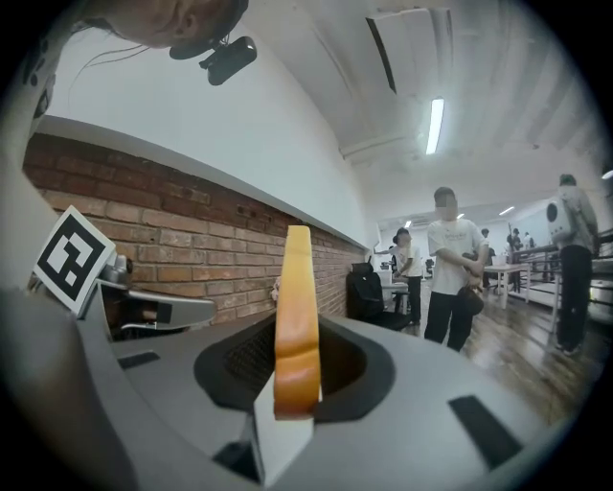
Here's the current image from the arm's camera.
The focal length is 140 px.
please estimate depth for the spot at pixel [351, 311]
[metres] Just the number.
1.67
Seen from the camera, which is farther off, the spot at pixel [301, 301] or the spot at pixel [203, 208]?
spot at pixel [203, 208]
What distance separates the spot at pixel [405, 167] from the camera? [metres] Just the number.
2.62
